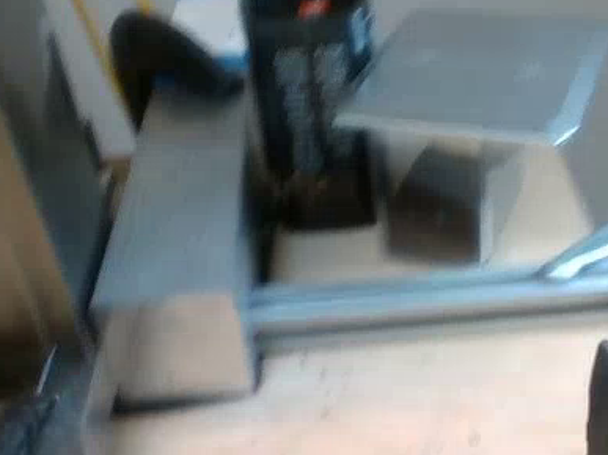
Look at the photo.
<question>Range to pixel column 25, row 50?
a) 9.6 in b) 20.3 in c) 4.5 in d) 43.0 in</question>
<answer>b)</answer>
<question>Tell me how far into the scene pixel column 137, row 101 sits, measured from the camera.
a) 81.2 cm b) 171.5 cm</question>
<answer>a)</answer>
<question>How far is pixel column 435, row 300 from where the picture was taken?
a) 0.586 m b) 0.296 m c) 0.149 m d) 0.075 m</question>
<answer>a)</answer>
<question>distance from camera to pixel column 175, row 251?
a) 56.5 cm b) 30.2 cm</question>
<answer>a)</answer>
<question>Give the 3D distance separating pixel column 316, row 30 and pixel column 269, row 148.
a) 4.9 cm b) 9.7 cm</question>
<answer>b)</answer>
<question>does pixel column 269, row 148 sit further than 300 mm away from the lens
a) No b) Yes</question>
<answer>b)</answer>
